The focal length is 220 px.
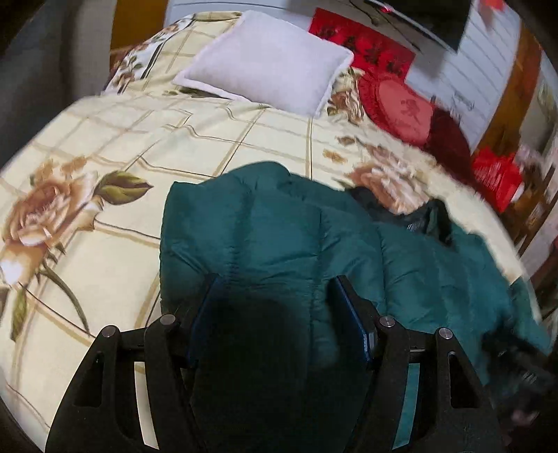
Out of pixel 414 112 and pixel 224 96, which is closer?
pixel 224 96

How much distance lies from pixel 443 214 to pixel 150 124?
47.3 cm

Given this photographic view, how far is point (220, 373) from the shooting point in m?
0.074

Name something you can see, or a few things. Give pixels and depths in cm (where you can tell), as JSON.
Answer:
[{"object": "white pillow", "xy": [269, 63], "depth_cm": 43.0}, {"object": "dark green puffer jacket", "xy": [279, 230], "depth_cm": 12.1}, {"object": "red bag", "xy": [495, 174]}, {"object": "black collar", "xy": [424, 218], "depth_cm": 23.8}]

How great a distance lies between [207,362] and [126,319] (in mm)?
83

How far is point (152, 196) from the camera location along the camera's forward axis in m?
0.192

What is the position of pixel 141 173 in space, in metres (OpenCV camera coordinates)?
(-0.155, -0.064, 0.207)

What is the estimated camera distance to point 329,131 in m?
0.430

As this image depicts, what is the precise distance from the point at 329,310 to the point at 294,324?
0.020 m

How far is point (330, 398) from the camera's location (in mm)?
72

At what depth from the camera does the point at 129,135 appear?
0.254 metres

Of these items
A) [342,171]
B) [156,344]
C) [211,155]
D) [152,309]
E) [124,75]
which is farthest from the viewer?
[124,75]

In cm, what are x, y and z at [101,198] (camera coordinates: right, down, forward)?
(-18.1, -3.1, 16.7)

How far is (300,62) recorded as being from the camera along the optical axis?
0.449 metres

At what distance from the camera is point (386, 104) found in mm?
698

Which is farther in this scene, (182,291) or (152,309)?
(152,309)

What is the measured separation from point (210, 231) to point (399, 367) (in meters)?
0.108

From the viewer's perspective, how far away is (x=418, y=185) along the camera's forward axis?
382 millimetres
